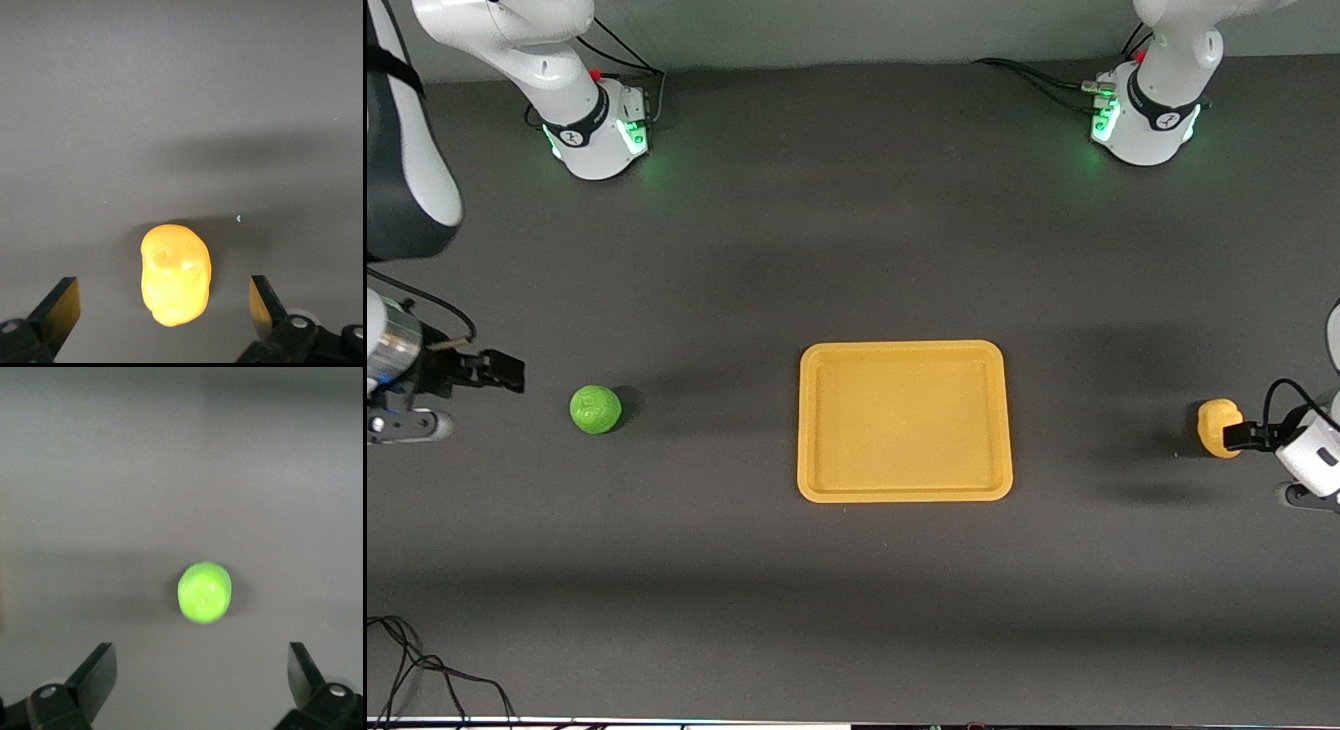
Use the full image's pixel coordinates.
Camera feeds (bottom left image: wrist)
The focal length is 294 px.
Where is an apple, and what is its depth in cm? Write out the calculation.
Pixel: (205, 592)
Opposite edges: (204, 561), (204, 623)
Size in the image = 623 - 561 = 62 px
Actual size ≈ 8.0 cm
Depth = focal length * actual size / size in the image = 294 * 8.0 / 62 = 37.9 cm
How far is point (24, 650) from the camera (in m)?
0.457
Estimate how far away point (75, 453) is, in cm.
39.8
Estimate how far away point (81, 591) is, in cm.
43.7
